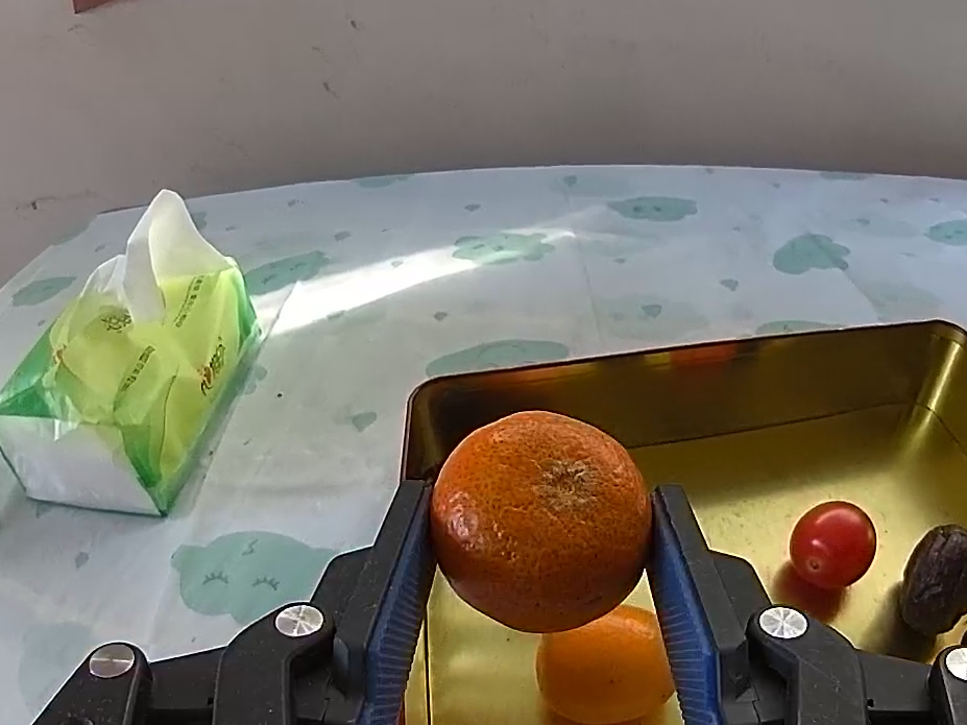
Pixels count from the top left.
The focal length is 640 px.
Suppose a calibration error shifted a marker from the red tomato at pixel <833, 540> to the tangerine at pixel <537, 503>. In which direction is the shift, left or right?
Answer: left
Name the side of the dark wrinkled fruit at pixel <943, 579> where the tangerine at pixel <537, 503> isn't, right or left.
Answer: right
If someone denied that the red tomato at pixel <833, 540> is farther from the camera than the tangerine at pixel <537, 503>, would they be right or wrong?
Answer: wrong
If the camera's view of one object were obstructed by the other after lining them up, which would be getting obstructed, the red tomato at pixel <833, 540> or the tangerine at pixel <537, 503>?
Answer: the red tomato
